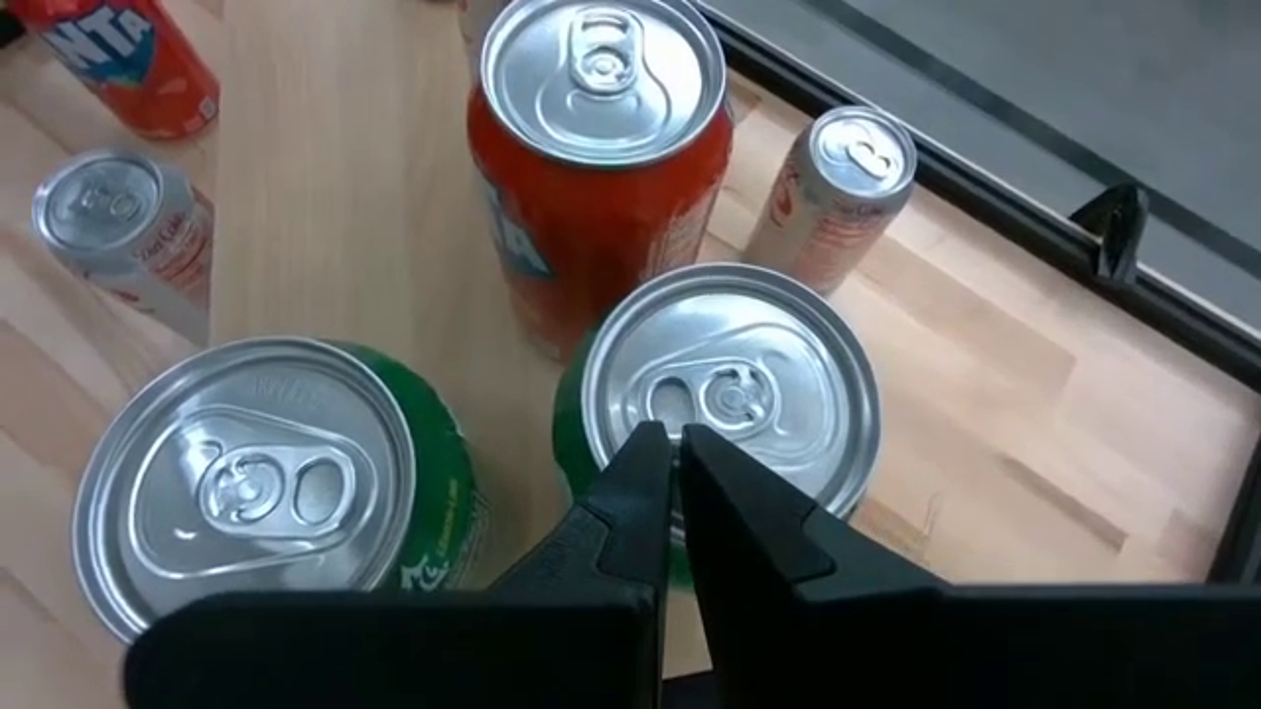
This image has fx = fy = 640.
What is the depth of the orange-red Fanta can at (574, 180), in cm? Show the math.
True size ≈ 5.4 cm
Opposite edges: (485, 180), (720, 180)
Size in the image = 720 - 485 = 235 px
Depth = focal length · true size / size in the image = 640 · 5.4 / 235 = 14.7 cm
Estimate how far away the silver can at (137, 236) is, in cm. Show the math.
True size ≈ 6.3 cm
Opposite edges: (106, 291), (176, 172)
Size in the image = √((176 - 106)² + (291 - 172)²) = 138 px
Depth = focal length · true size / size in the image = 640 · 6.3 / 138 = 29.2 cm
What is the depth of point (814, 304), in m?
0.133
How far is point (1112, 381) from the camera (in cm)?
41.1
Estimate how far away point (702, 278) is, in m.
0.133
